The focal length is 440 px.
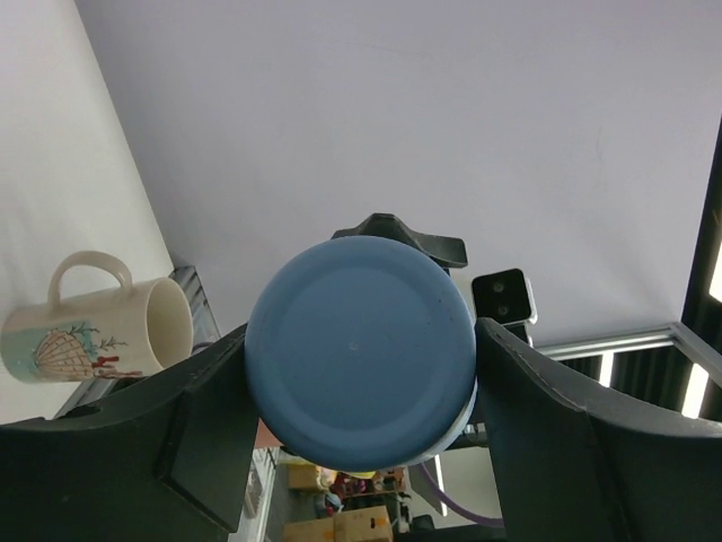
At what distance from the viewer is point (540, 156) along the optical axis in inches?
28.69

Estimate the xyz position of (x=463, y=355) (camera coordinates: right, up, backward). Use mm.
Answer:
(24, -21, -110)

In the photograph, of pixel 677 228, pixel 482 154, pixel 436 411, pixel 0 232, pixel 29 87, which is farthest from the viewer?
pixel 677 228

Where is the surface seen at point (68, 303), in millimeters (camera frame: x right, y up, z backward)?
(-271, -29, -395)

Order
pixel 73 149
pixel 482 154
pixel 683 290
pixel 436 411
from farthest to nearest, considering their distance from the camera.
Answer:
pixel 683 290
pixel 482 154
pixel 73 149
pixel 436 411

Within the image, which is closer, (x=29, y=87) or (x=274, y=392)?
(x=274, y=392)

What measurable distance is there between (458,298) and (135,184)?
2.187 feet

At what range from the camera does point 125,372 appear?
39.2 centimetres

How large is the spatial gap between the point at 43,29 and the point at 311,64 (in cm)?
33.0

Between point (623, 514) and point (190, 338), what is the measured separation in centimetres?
45.3

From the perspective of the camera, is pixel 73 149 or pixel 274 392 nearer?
pixel 274 392

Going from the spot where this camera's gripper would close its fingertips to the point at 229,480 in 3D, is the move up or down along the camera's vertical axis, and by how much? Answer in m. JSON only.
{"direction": "down", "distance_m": 0.033}

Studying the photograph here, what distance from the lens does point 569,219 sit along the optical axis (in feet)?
2.566

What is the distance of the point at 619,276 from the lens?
33.00 inches

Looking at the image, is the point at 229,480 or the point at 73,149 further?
the point at 73,149

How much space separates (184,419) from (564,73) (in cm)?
75.3

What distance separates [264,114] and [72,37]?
10.13 inches

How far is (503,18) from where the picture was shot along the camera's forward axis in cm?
63.3

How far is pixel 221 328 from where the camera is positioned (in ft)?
2.886

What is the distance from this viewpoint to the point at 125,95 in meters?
0.666

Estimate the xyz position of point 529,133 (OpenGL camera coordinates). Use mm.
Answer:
(264, 223, -711)

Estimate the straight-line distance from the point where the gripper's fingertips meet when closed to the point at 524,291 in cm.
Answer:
21.4

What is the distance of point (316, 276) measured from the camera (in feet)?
0.377

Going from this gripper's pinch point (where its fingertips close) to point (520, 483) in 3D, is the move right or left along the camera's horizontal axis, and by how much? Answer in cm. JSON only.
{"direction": "right", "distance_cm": 3.4}

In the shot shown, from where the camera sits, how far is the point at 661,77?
67.2 centimetres

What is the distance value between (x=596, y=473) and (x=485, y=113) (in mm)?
706

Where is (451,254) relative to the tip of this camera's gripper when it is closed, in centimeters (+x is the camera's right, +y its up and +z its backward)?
(5.9, 3.1, -16.4)
